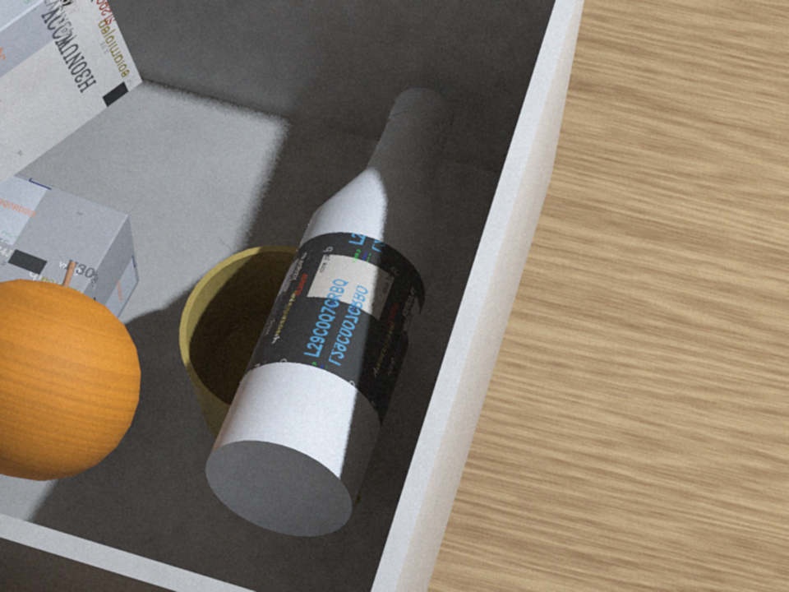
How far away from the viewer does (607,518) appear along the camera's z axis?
0.801m

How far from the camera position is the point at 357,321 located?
0.668m

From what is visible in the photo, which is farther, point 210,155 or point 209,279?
point 210,155

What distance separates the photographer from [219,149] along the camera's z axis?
0.874 metres

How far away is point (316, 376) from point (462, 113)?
221 mm

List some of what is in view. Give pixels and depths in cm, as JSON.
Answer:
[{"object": "bottle", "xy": [336, 337], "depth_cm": 65.9}]

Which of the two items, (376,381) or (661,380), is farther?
(661,380)

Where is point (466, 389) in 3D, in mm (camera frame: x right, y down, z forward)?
(28, 37, 651)

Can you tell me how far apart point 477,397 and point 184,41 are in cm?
24.4

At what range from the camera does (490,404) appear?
2.699 feet

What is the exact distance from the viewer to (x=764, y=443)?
81.4 cm

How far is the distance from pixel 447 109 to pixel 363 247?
0.121 metres

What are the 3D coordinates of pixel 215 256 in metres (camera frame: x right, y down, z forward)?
(-0.092, -0.020, 0.850)

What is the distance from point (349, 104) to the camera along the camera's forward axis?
2.778ft

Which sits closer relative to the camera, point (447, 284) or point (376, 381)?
point (376, 381)

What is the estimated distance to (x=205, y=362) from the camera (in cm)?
81.2

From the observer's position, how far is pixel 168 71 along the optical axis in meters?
0.874

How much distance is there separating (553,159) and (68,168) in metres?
0.255
